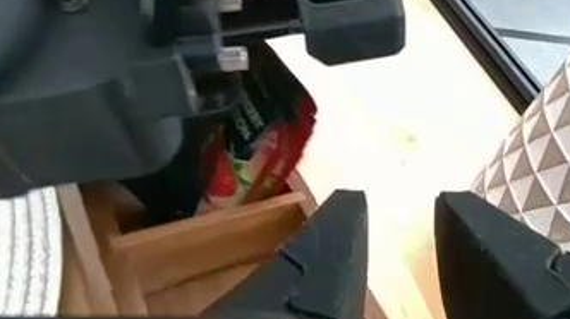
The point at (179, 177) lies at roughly 21.9 cm from the camera.
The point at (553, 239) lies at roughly 22.1 cm from the camera.
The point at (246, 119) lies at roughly 21.4 cm from the camera.
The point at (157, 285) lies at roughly 22.1 cm from the camera.
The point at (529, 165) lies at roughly 23.4 cm from the camera.
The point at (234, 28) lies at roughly 16.1 cm from the camera.
